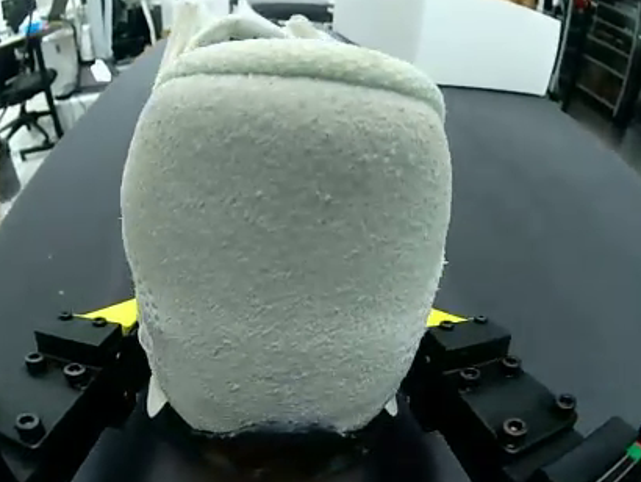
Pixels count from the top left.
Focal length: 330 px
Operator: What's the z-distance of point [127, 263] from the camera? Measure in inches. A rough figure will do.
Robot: 6 in
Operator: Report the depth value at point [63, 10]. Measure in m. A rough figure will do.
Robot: 1.17 m
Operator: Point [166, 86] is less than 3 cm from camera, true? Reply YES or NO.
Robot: NO
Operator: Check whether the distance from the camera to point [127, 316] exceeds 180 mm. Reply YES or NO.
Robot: NO
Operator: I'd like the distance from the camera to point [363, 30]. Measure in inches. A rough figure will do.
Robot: 19 in
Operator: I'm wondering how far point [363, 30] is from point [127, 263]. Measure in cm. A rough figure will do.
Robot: 53 cm
